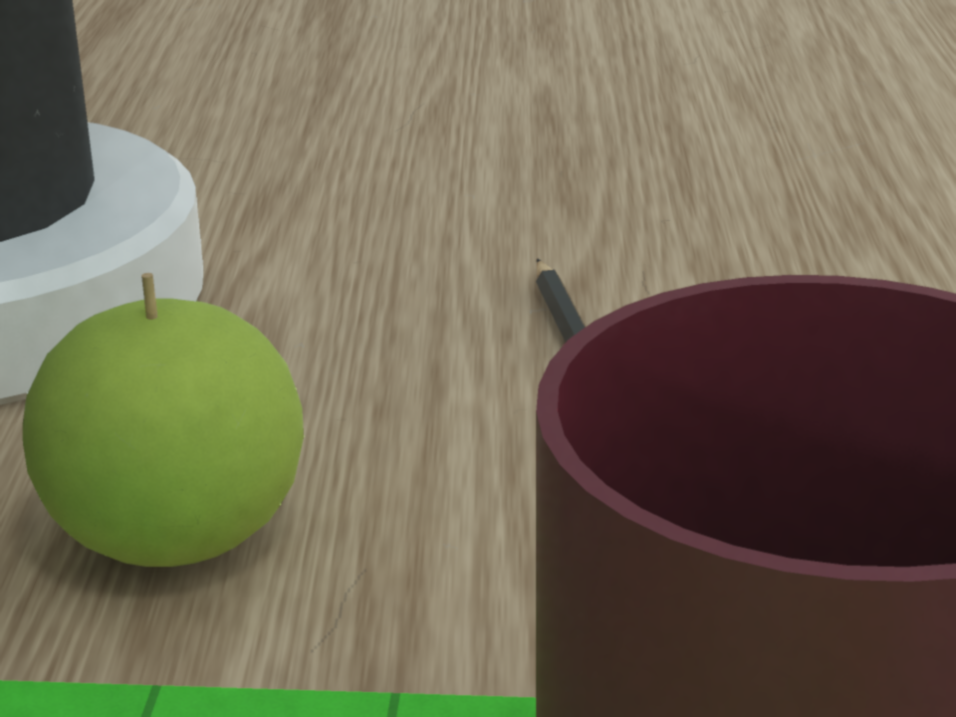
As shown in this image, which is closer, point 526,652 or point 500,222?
point 526,652

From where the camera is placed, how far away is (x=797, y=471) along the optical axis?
0.303 metres

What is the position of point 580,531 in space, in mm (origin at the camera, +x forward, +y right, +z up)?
(237, 14, -23)

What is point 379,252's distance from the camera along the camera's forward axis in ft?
1.833

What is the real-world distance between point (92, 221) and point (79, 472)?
0.135 meters

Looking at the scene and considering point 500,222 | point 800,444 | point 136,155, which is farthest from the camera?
point 500,222

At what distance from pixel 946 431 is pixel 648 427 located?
4.8 centimetres

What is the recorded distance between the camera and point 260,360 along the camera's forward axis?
392 millimetres

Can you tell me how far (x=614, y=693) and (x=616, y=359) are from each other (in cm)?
5.8

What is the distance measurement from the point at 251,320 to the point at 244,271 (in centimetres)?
3.4

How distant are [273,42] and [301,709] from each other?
0.439 metres

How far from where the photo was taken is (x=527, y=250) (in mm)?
558

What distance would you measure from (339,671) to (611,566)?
0.153 meters

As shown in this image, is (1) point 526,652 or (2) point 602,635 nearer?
(2) point 602,635

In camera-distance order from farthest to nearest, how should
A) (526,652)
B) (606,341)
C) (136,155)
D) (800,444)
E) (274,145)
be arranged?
(274,145) > (136,155) > (526,652) > (800,444) > (606,341)

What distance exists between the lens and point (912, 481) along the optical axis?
0.297m

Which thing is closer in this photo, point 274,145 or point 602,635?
point 602,635

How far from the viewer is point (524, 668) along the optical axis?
37.2cm

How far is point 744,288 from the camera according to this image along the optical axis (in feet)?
0.937

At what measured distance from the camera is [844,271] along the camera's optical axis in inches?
21.31

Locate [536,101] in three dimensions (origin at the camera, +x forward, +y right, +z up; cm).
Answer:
(67.9, 2.2, 9.8)

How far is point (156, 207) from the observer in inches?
19.82

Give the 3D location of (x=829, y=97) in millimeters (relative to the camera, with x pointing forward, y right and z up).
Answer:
(678, 133, 99)
